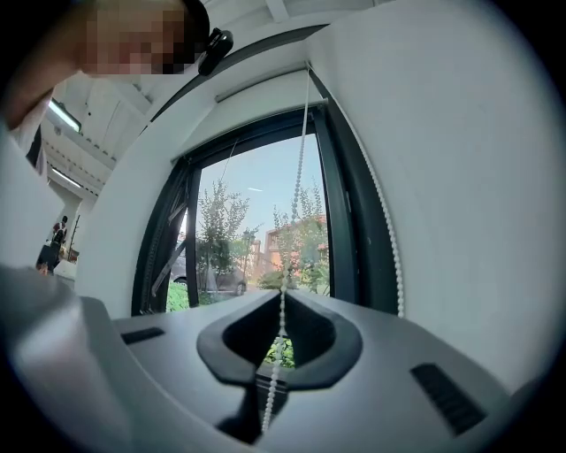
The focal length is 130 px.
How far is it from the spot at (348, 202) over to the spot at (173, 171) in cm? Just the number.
76.6
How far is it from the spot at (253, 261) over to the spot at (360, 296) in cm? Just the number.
37.9
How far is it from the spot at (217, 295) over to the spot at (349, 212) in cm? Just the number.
60.2
